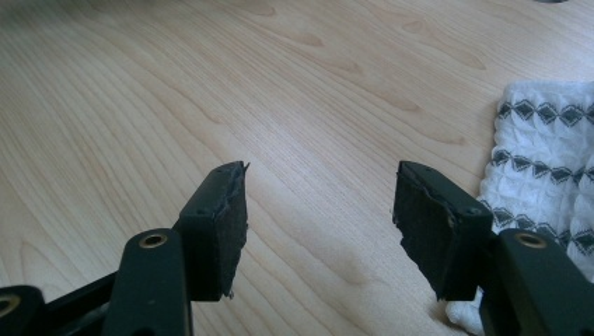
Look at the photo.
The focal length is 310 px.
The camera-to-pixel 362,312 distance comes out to 15 cm.
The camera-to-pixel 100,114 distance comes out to 21 cm.
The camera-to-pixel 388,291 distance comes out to 15 cm.
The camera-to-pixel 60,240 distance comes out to 17 cm.
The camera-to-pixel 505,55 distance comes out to 21 cm.
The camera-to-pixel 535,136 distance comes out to 17 cm.
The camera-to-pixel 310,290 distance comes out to 15 cm.
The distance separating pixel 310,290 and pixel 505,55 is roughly 20 cm.
